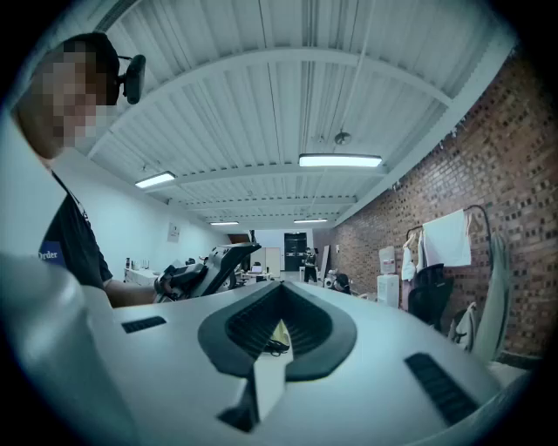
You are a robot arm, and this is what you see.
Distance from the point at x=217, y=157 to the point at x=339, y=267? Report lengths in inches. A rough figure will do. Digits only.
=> 207
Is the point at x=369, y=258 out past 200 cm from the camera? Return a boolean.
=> true
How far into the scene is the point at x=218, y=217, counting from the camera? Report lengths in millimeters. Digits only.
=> 5390
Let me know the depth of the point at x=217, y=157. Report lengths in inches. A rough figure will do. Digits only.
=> 82
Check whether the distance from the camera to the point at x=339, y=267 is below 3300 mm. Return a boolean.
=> false
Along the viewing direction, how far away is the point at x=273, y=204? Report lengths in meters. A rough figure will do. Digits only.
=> 3.77
